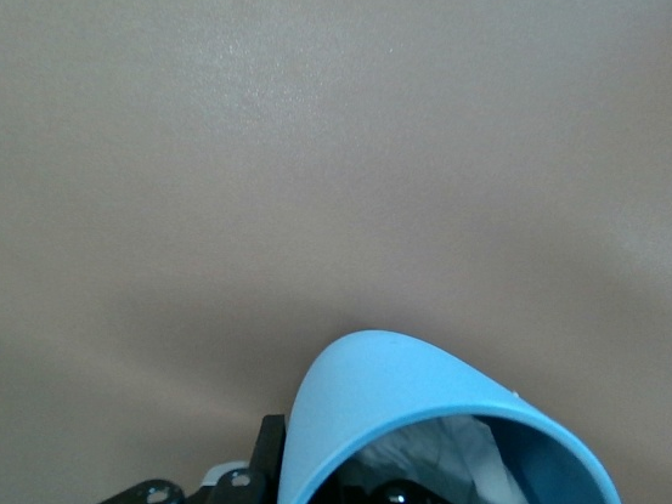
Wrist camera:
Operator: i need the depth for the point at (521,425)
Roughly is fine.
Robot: 14 cm.
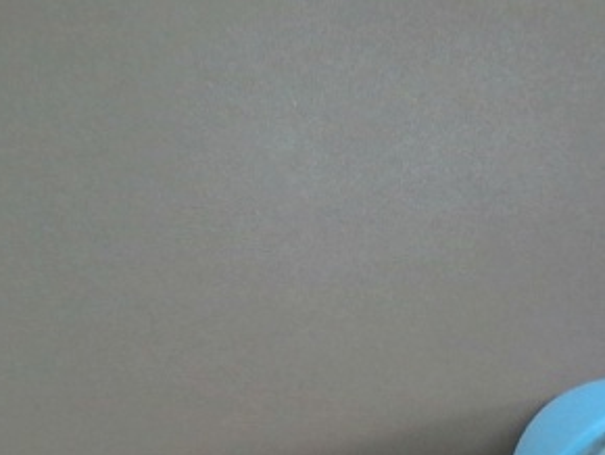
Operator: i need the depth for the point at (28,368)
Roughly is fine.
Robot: 28 cm.
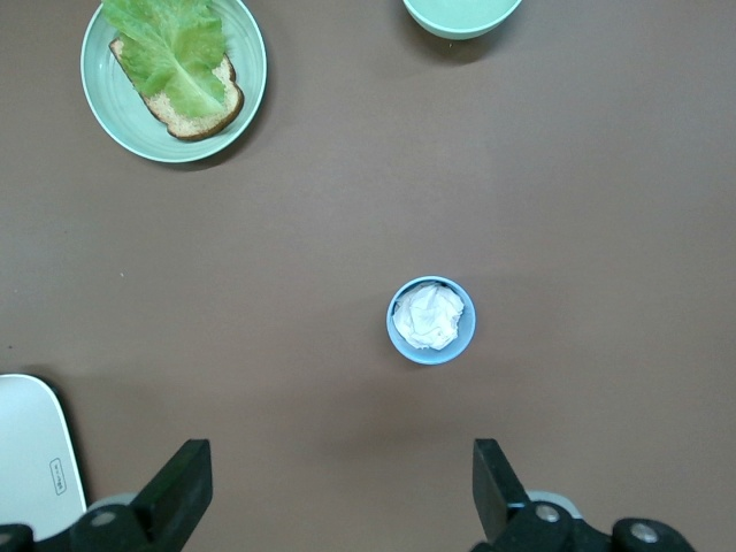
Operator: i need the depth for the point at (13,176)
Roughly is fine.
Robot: 51 cm.
